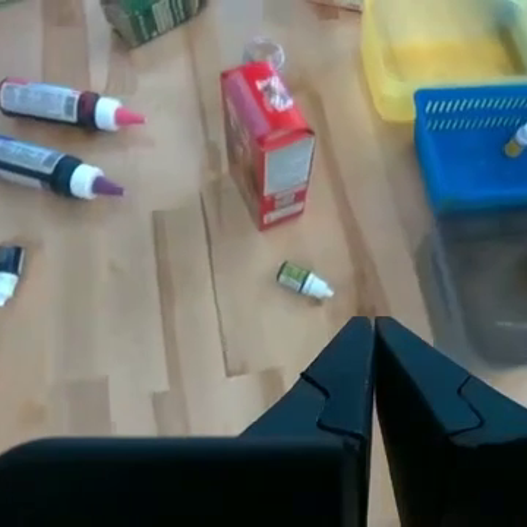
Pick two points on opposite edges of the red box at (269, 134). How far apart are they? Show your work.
Actual span ≈ 13.1 cm
Edge pixels: (262, 61), (278, 223)
Span in pixels = √((278 - 262)² + (223 - 61)²) = 163 px
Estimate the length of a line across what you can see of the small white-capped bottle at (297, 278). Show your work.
Actual span ≈ 4.9 cm
Edge pixels: (279, 269), (331, 295)
Span in pixels = √((331 - 279)² + (295 - 269)²) = 58 px
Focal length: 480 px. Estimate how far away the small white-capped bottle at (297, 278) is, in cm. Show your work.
Distance from the camera = focal length · actual span / span in pixels = 480 · 4.9 / 58 = 40.6 cm
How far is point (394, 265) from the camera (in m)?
0.42
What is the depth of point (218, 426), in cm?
35.9
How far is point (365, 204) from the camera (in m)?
0.45
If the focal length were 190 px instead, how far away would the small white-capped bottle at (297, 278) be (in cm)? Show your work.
Distance from the camera = focal length · actual span / span in pixels = 190 · 4.9 / 58 = 16.1 cm
